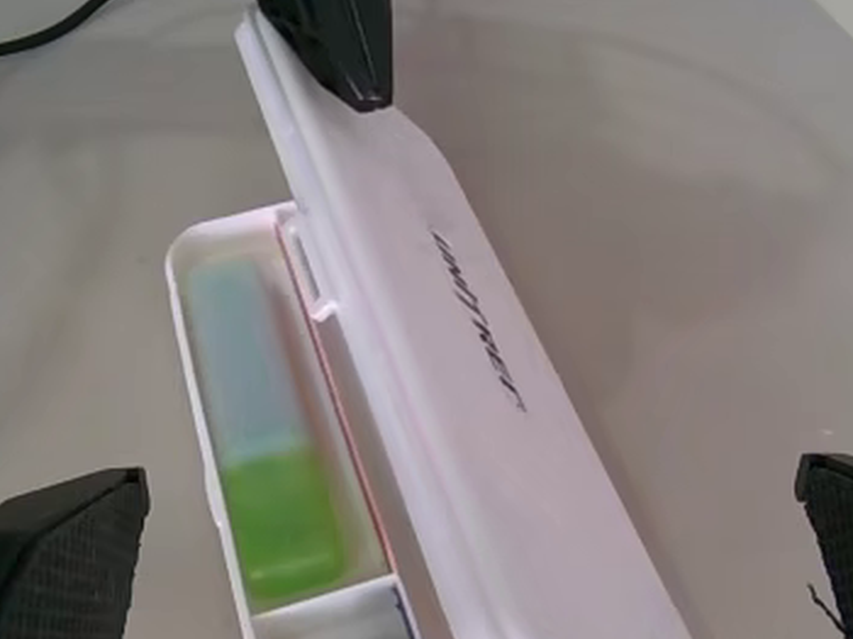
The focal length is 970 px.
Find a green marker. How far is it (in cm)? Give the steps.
Pixel: (286, 528)
Edges: (213, 441), (305, 417)
Size in the image = sqrt((305 - 213)^2 + (441 - 417)^2) = 95 px
Physical size ≈ 2.5 cm
Depth = focal length * physical size / size in the image = 970 * 2.5 / 95 = 25.5 cm
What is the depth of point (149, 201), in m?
0.343
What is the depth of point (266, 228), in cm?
29.5
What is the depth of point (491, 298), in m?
0.240
